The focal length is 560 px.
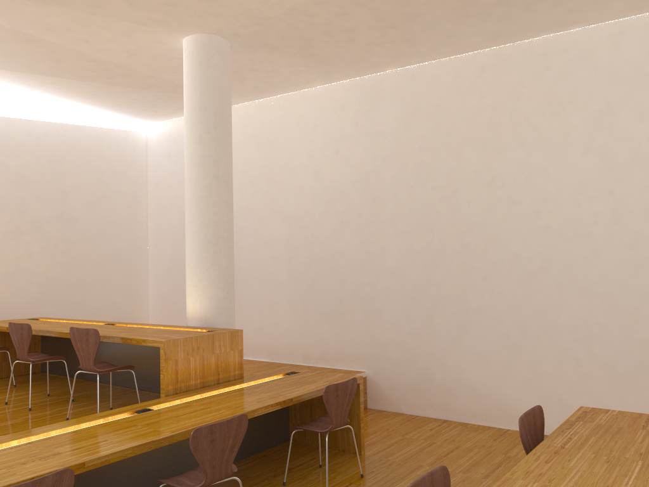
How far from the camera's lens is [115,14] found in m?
4.60

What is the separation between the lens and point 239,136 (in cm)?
705

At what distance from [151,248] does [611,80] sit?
6.10 meters

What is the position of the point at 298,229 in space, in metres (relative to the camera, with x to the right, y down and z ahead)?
(-0.30, -0.16, 6.44)

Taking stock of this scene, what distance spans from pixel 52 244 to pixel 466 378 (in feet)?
17.0

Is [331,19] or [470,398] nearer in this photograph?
[331,19]

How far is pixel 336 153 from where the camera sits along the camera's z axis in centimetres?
614

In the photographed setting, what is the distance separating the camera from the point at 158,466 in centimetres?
371

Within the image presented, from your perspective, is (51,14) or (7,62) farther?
(7,62)

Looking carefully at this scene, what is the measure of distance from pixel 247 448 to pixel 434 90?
3.67 meters

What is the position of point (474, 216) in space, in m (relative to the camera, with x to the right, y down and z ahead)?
(1.39, -0.25, 5.20)

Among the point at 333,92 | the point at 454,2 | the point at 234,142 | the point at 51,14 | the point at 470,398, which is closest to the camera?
the point at 454,2

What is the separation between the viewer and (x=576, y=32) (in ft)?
15.4

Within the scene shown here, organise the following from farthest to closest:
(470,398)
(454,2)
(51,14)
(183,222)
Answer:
(183,222) > (470,398) > (51,14) > (454,2)

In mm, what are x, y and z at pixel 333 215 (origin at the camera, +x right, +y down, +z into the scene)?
(94, -309, 6156)

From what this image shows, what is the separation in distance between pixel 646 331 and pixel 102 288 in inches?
248

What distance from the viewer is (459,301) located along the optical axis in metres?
5.26

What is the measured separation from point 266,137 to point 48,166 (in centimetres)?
276

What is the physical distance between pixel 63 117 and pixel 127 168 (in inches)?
40.9

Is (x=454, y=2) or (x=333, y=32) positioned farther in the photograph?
(x=333, y=32)

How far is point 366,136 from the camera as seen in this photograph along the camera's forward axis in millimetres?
5924

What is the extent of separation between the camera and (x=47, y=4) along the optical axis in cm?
442

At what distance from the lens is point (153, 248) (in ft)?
26.3
